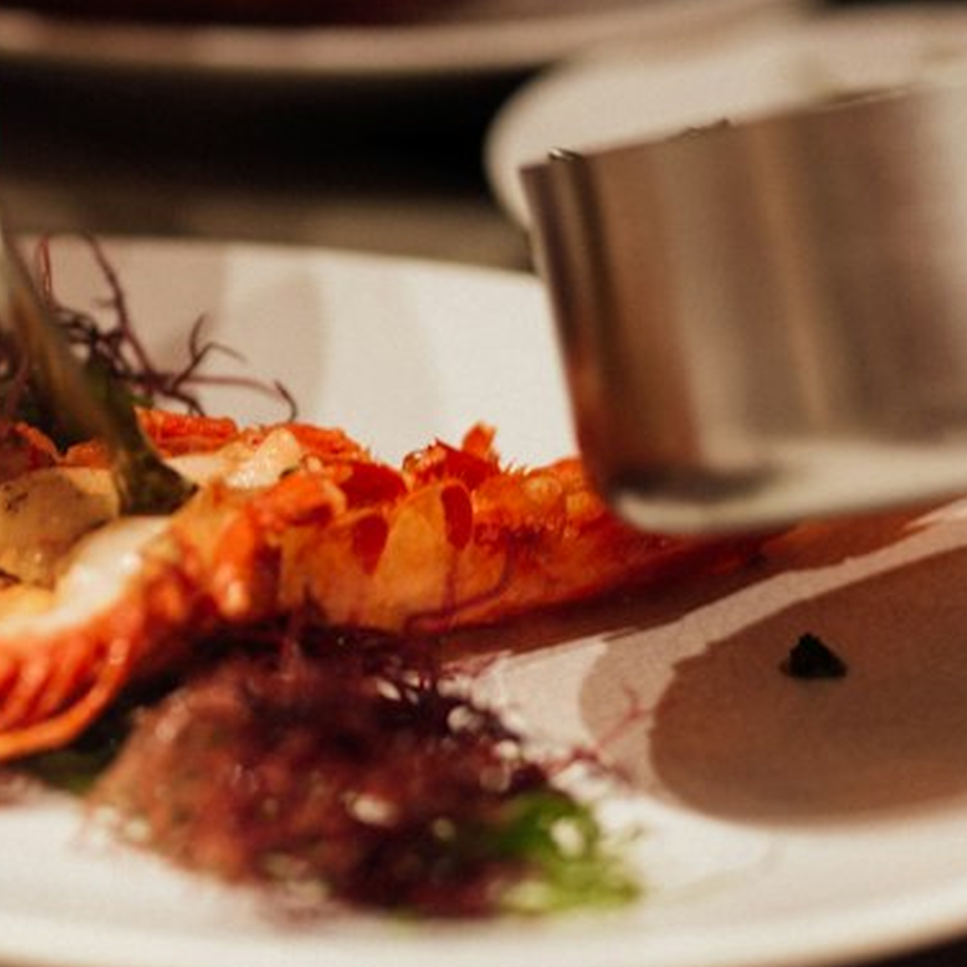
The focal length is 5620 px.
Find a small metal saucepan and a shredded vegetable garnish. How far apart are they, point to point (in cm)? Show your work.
Small metal saucepan: at (963, 265), depth ≈ 68.4 cm
Shredded vegetable garnish: at (355, 788), depth ≈ 69.7 cm
Difference in the image plane ≈ 9.9 cm
Depth difference = 69.7 − 68.4 = 1.3 cm
Straight-line distance = √(difference in the image plane² + depth difference²) = √(9.9² + 1.3²) = 10.0 cm
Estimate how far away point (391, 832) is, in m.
0.685
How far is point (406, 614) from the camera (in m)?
0.759
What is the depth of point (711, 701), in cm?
74.1
